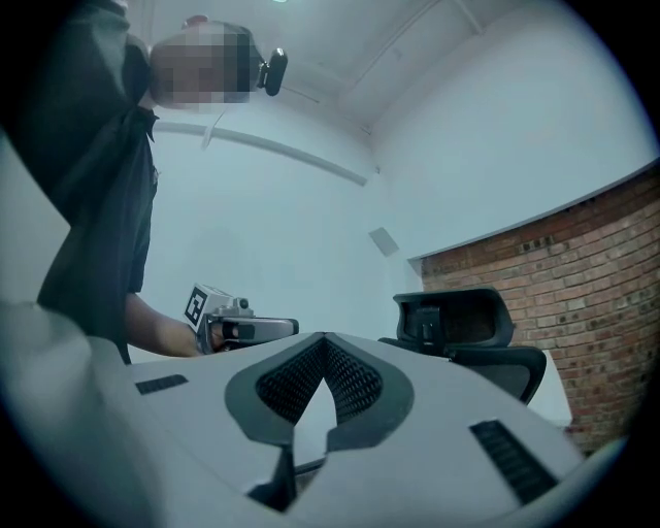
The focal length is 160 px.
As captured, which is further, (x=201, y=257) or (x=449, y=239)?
(x=449, y=239)

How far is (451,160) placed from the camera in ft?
2.65

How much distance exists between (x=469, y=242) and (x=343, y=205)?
0.88 meters

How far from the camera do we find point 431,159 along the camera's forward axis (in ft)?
3.07

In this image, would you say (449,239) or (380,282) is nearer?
(449,239)

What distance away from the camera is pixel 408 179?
1.11 meters

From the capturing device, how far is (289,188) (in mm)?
938

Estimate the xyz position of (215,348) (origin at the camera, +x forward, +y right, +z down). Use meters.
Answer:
(0.168, -0.155, 0.121)

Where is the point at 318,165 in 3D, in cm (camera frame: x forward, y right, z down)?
(111.0, -8.2, -73.6)

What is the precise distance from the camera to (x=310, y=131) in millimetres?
1100

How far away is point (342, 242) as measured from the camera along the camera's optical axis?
1030 millimetres

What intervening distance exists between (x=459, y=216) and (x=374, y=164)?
1.00 m

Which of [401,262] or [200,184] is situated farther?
[401,262]

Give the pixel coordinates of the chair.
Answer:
[469, 339]

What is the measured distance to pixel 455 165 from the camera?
78.7 centimetres

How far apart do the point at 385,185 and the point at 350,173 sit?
35.8 cm

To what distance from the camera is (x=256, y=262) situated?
2.419 ft

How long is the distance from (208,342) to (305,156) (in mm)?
1247
